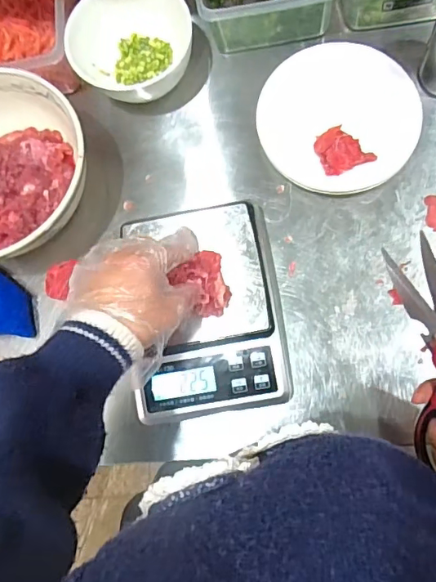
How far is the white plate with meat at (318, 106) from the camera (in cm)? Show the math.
Edges: (255, 118), (423, 118)
Actual size ≈ 18.1 cm
Size in pixels = 423 - 255 = 168 px
Focal length ≈ 480 px
Depth = focal length × actual size / size in pixels = 480 × 18.1 / 168 = 51.7 cm
